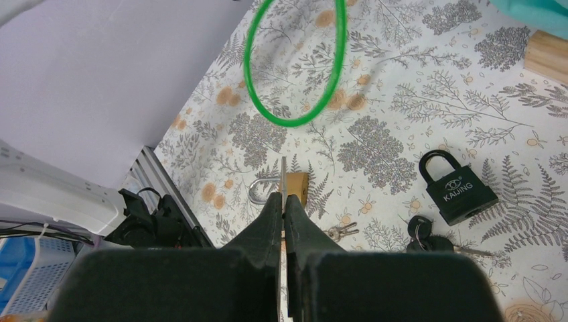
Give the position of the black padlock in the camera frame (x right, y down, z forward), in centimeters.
[19.1, 3.6, 31.2]
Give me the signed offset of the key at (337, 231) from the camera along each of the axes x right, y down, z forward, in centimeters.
[7.1, 9.4, 40.4]
